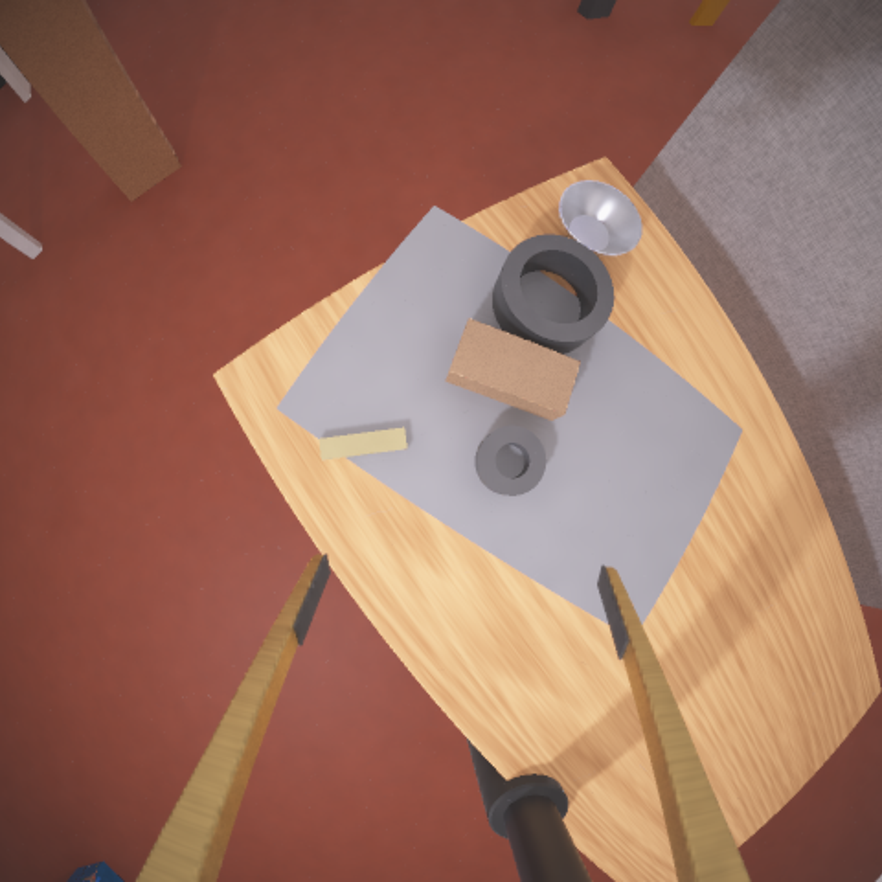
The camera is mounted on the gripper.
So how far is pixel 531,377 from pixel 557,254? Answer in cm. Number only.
13
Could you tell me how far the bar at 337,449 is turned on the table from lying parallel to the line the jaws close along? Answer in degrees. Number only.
11
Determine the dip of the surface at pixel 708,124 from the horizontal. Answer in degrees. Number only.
90
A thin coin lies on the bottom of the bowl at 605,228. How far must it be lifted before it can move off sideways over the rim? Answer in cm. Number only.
4
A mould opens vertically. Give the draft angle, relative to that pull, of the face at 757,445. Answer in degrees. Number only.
90
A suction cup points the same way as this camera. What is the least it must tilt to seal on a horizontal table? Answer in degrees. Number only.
6
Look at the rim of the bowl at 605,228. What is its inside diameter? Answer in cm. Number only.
9
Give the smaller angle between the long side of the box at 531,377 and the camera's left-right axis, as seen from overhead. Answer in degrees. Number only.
19
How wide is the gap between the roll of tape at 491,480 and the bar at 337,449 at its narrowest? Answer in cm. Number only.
6
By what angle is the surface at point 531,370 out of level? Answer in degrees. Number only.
0
